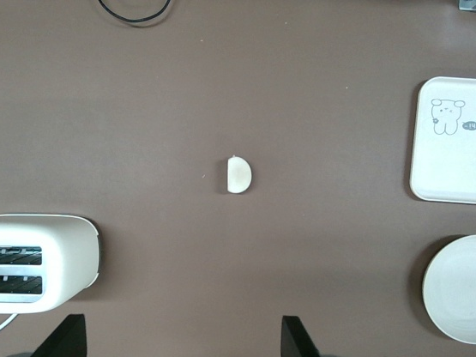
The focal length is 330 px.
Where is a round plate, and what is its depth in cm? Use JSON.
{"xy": [450, 276], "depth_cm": 60.8}
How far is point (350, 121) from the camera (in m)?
0.601
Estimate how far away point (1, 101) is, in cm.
60.5
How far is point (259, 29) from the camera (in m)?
0.595
